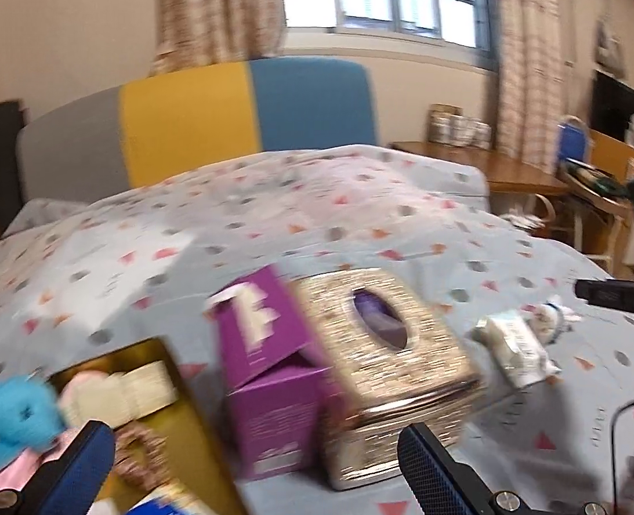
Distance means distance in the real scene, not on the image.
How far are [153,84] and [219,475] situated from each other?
104.9 cm

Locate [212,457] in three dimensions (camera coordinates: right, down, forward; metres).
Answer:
(-0.085, 0.168, 0.256)

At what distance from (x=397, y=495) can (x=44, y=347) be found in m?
0.46

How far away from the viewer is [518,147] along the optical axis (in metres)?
1.39

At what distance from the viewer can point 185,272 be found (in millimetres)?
535

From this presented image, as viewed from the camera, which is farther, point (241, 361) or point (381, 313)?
point (381, 313)

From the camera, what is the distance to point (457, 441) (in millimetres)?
279

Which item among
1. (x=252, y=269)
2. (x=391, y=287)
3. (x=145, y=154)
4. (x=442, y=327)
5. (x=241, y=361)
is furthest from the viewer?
(x=145, y=154)

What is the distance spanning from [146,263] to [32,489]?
0.55m

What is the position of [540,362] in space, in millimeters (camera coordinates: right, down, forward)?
(276, 109, 357)

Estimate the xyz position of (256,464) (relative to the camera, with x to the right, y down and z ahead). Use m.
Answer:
(-0.042, 0.154, 0.231)

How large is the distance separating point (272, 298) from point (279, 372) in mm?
54

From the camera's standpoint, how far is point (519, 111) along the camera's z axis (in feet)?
4.32

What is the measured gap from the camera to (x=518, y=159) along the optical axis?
1.39 m

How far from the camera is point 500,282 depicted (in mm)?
531

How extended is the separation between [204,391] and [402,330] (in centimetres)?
20.7

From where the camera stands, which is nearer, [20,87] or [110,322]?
[110,322]

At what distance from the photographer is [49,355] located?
0.35m

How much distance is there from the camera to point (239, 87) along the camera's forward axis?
0.95m

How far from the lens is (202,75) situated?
0.94 meters

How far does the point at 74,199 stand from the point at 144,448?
91.9cm

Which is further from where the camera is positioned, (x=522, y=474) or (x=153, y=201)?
(x=153, y=201)

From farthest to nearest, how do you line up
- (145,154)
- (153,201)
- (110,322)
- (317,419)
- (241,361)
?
1. (145,154)
2. (153,201)
3. (110,322)
4. (317,419)
5. (241,361)
